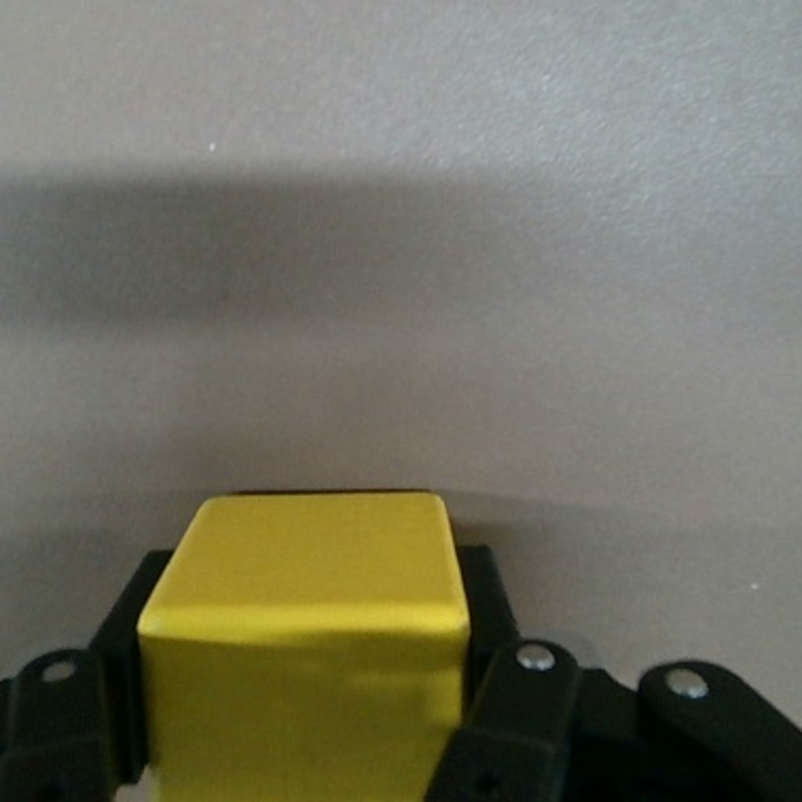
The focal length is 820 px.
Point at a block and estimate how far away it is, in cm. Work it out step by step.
Position in the image: (301, 644)
Endpoints: (140, 647), (468, 647)
Size in the image = 468 - 140 = 328 px
True size ~ 4.9 cm
Depth = focal length * true size / size in the image = 820 * 4.9 / 328 = 12.3 cm
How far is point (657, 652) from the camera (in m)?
0.17
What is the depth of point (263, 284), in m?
0.16
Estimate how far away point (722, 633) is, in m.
0.17
